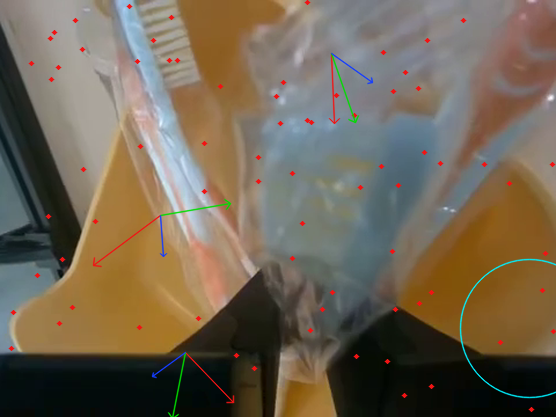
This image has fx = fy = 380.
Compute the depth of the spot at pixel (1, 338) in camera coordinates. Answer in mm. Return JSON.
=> {"estimate_mm": 2284}
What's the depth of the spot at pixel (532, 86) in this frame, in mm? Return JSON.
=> {"estimate_mm": 130}
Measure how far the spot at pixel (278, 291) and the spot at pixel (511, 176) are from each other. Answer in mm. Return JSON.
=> {"estimate_mm": 111}
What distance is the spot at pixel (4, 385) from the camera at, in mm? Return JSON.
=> {"estimate_mm": 33}
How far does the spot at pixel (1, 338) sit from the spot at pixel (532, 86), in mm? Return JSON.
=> {"estimate_mm": 2952}
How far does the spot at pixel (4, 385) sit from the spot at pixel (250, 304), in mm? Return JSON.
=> {"estimate_mm": 46}
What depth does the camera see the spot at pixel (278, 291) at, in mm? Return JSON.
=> {"estimate_mm": 82}
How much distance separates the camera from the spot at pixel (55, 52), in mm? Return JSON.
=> {"estimate_mm": 205}
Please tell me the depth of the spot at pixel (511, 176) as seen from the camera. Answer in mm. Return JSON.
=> {"estimate_mm": 143}
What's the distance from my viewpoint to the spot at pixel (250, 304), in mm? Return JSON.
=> {"estimate_mm": 75}
